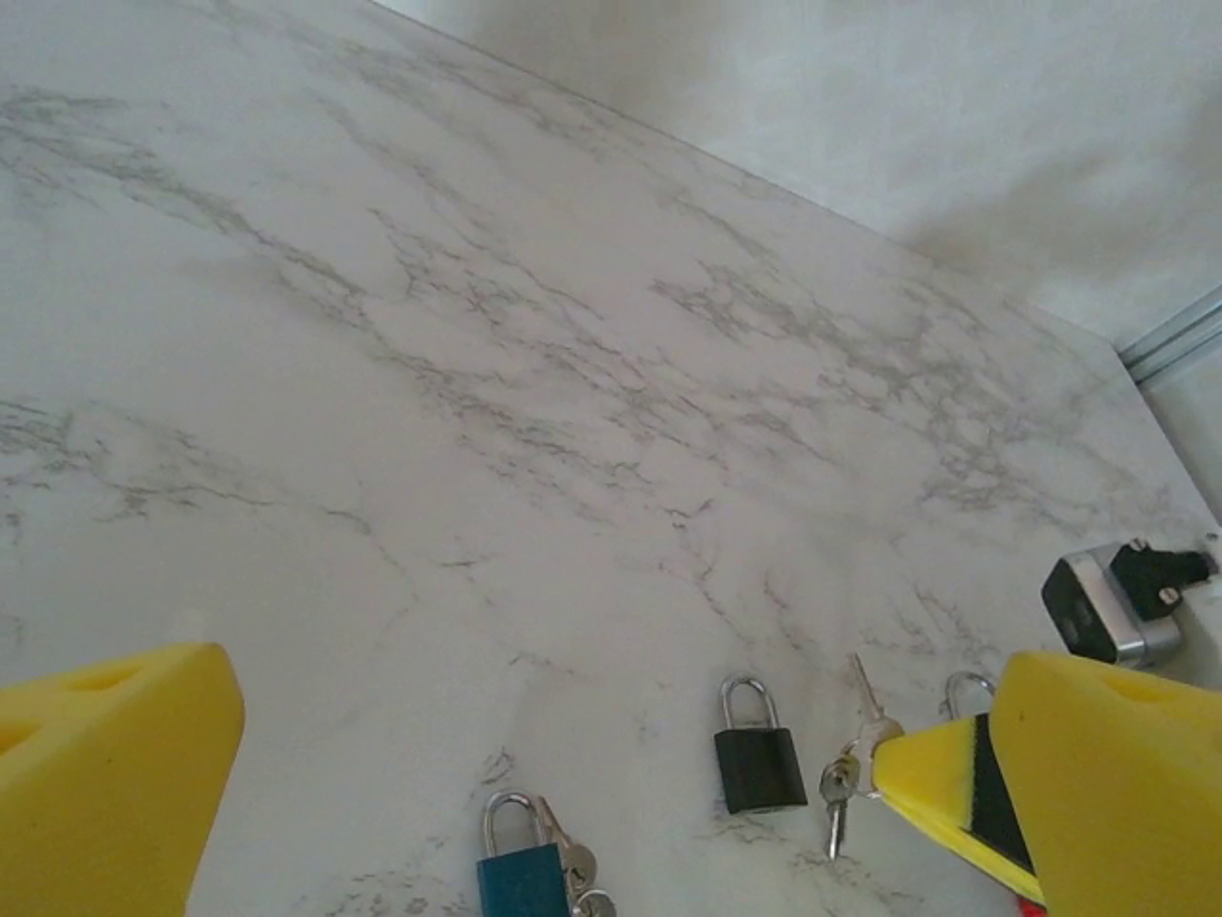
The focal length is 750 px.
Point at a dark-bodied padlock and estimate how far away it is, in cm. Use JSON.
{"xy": [760, 774], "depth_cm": 26.8}
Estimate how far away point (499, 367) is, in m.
0.333
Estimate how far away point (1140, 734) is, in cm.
7.1
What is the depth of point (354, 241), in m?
0.332
